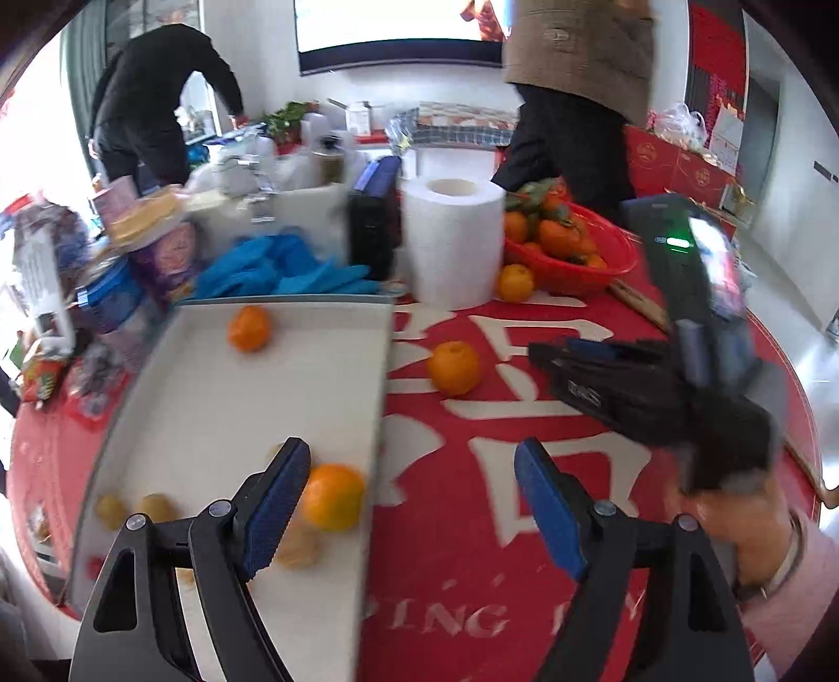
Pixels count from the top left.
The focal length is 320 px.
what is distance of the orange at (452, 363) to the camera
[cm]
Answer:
About 20.3 centimetres
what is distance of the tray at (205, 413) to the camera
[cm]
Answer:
About 20.7 centimetres
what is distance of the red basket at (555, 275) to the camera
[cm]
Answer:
About 26.1 centimetres
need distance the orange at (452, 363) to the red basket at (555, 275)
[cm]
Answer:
About 13.9 centimetres
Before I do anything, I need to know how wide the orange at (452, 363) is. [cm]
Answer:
About 3.4 centimetres
